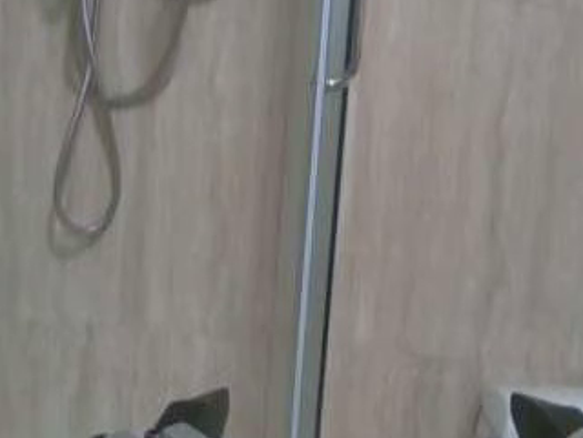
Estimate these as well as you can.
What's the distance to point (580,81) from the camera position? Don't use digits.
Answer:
One hundred twenty-four centimetres
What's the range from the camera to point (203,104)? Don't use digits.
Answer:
One hundred twenty-one centimetres
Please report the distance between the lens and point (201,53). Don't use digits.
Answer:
One hundred twenty centimetres
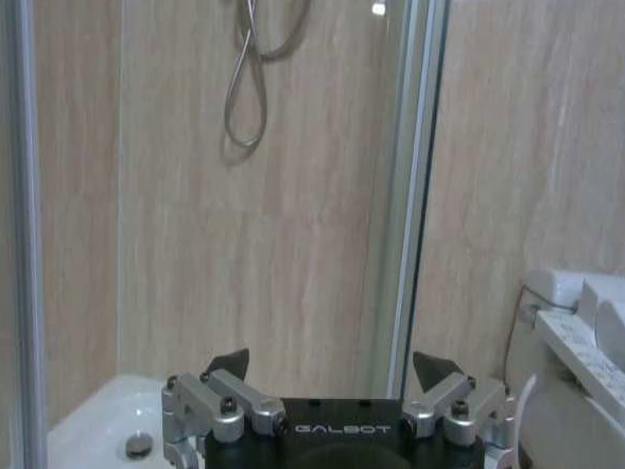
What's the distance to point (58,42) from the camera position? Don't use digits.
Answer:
Eighty-two centimetres
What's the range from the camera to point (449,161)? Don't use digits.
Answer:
One hundred one centimetres
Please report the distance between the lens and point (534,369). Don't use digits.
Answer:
Eighty-six centimetres
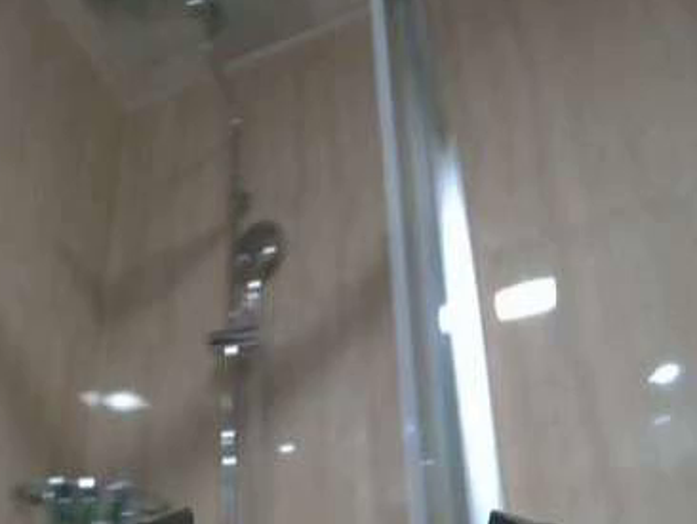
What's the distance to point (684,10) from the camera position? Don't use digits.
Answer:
One hundred thirty-five centimetres
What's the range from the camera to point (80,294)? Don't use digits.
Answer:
One hundred thirty-nine centimetres
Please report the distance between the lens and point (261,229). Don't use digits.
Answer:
One hundred forty-one centimetres
